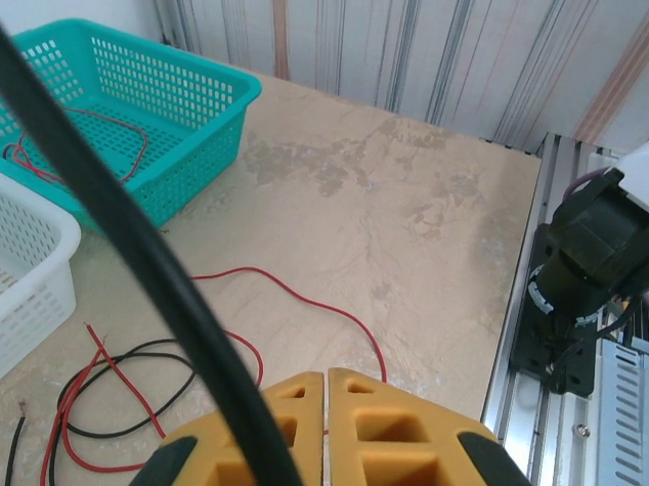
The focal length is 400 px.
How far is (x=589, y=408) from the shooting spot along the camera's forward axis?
13.73 inches

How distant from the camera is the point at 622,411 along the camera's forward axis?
349mm

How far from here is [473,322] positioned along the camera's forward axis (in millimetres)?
399

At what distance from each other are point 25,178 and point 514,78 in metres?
0.621

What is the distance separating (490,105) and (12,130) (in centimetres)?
69.6

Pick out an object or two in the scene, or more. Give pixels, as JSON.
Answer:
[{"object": "black cable", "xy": [130, 228]}, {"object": "red cable", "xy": [305, 300]}]

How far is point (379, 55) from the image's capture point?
649 mm

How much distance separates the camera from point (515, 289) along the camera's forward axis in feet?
1.399

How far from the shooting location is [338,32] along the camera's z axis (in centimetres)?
65.2

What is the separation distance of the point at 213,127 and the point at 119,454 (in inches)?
12.10

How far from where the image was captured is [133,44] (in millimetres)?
531

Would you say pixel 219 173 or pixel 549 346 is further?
pixel 219 173

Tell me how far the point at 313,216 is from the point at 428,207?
145 mm

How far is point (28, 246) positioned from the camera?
37.4cm

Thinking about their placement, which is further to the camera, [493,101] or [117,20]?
[117,20]

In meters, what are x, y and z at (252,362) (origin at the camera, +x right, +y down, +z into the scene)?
(-0.066, 0.109, 0.363)

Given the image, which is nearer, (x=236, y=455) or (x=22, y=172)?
(x=236, y=455)

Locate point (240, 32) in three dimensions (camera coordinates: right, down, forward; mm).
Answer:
(-157, -393, 735)
